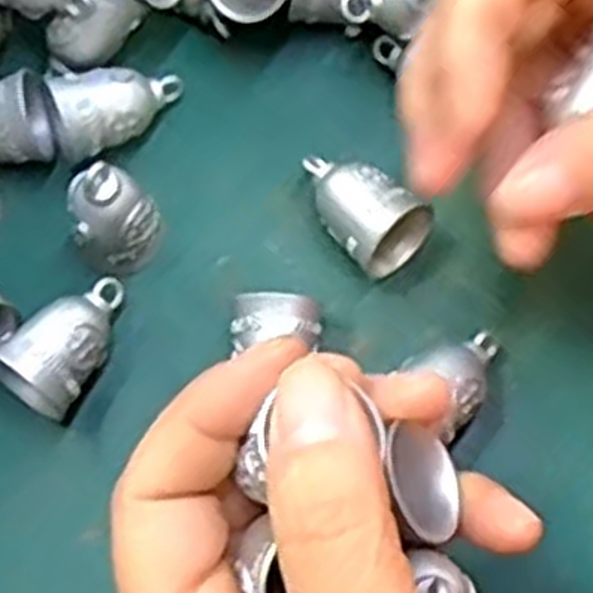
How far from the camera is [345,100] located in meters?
0.313

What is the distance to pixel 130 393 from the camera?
0.941 feet

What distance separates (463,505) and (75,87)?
0.504 feet

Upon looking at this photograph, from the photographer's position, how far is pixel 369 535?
174 mm

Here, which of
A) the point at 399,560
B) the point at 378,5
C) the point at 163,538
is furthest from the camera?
the point at 378,5

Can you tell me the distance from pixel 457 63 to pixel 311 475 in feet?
0.307

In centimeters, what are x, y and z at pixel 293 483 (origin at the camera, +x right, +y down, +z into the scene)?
(0.0, 3.1, 18.0)

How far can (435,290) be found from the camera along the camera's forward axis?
29.5 cm

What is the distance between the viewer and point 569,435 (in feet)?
0.922

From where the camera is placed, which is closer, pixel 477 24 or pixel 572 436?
pixel 477 24

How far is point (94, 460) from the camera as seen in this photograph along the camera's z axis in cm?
28.1

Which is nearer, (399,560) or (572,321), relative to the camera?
(399,560)

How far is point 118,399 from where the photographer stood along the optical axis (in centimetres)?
28.6

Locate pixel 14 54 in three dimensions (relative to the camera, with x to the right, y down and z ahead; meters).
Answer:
(-0.083, -0.071, 0.321)

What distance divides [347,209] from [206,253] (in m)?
0.042

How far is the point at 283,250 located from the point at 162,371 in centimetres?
4.7

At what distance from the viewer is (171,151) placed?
30.9 centimetres

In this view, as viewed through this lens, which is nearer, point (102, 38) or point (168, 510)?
point (168, 510)

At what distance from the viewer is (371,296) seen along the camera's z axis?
29.4 cm

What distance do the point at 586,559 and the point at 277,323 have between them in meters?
0.096

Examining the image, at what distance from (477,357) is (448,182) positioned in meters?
0.058

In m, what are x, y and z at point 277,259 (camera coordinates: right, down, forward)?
(-0.005, -0.010, 0.298)

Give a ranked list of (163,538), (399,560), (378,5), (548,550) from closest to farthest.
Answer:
1. (399,560)
2. (163,538)
3. (548,550)
4. (378,5)
